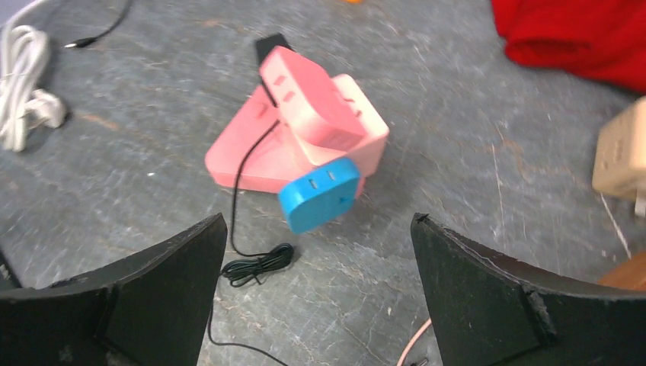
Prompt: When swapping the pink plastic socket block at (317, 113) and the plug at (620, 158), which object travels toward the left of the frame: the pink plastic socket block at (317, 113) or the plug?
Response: The plug

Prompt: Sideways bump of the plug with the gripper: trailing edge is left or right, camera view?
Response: Left

